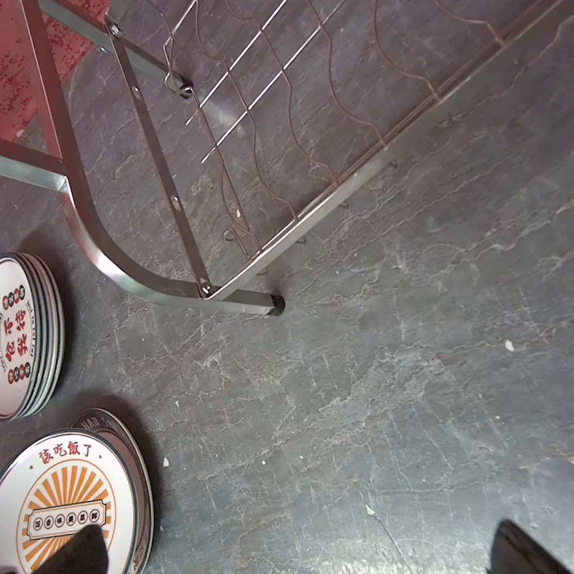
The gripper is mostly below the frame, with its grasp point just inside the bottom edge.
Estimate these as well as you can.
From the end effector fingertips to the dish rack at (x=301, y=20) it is 36 cm.
